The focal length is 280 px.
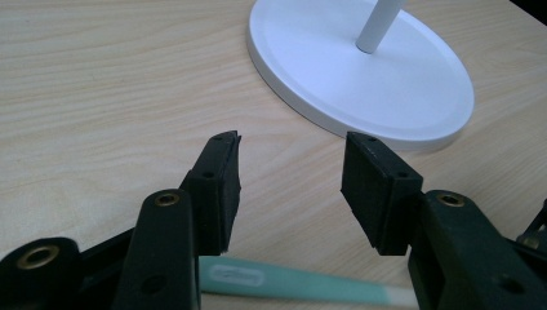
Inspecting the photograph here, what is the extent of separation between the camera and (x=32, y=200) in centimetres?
13.1

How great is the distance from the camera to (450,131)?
0.211m

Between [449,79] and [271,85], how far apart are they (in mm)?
169

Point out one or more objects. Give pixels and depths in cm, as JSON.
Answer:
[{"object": "teal handle", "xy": [303, 284], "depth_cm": 13.4}]

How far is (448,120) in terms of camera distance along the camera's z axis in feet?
0.716

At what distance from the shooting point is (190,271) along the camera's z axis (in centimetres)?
5.3

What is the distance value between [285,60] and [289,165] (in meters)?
0.088

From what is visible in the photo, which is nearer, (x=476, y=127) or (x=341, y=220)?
(x=341, y=220)

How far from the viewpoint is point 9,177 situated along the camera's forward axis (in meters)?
0.134

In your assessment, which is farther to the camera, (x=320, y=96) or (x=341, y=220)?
(x=320, y=96)

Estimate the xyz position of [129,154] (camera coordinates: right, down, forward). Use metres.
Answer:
(-0.080, -0.001, 0.154)

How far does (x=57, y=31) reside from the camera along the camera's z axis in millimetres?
191

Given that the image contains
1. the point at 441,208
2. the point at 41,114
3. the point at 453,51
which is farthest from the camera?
the point at 453,51

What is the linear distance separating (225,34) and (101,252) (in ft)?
0.673

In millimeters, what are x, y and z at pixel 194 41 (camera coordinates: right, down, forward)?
(-62, -88, 217)

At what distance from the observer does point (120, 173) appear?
0.147 metres

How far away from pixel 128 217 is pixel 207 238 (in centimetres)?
7.6

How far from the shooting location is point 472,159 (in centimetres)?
21.7
